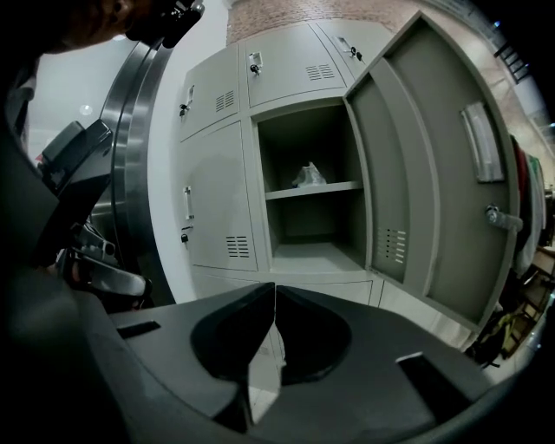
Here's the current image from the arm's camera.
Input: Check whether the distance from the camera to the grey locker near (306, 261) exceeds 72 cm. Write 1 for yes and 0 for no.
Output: 0
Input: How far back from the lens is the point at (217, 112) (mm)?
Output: 318 mm
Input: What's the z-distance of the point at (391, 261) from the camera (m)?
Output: 0.209 m
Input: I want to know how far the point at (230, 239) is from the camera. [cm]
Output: 35.6 cm
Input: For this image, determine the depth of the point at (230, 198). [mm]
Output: 339 mm
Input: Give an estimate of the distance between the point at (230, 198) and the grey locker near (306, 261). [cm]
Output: 28.5 cm
